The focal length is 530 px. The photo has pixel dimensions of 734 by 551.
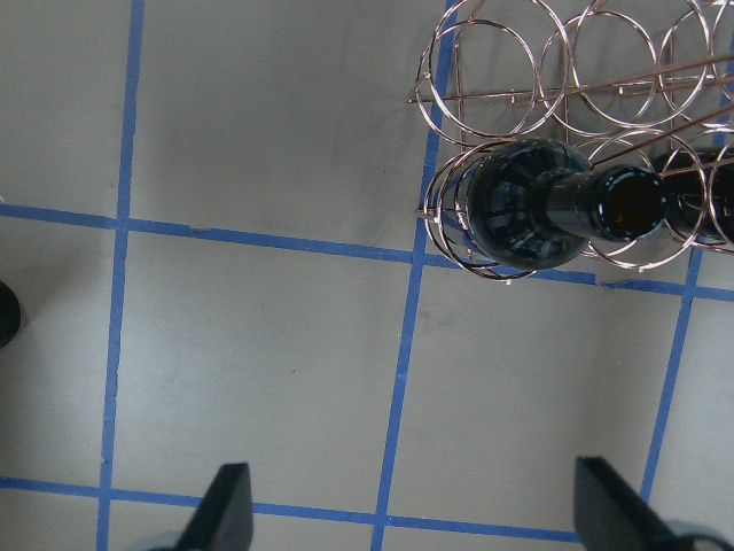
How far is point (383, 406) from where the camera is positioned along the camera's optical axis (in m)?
0.46

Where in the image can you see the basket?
(552,105)

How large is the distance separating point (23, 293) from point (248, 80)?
25.5 cm

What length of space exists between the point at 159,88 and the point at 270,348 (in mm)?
227

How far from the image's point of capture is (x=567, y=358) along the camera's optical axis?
0.46 meters

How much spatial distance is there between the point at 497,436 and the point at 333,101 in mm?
319

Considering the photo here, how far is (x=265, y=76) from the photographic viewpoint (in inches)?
16.52

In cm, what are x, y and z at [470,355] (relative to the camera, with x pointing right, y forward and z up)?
(8.4, 45.9, -7.2)

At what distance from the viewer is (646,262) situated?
0.45 meters

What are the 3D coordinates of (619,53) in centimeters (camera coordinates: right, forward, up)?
(19.8, 42.5, 17.6)

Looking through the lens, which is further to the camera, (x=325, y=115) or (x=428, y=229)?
(x=325, y=115)

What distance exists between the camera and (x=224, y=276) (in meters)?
0.44

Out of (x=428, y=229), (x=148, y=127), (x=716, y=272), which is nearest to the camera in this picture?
(x=428, y=229)

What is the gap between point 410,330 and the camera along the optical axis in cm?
45.4

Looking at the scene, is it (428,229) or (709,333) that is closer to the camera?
(428,229)

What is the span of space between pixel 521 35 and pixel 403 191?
0.508ft

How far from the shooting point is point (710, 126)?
430mm

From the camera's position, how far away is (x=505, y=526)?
0.48 m
